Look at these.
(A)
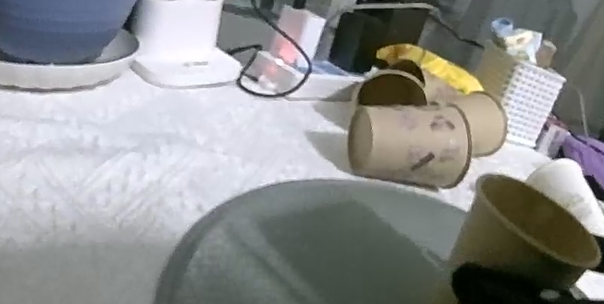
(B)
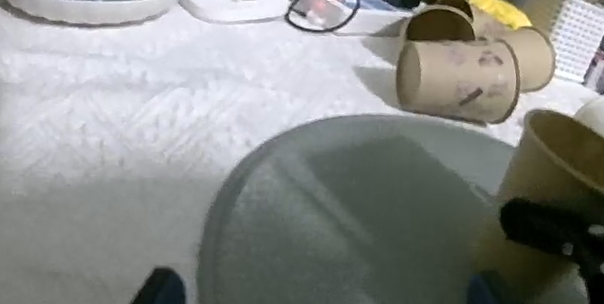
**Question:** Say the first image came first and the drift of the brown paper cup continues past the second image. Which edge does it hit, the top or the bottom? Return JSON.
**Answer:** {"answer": "the top"}

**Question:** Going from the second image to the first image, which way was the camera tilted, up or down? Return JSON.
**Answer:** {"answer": "up"}

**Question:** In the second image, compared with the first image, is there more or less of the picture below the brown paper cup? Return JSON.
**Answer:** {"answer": "more"}

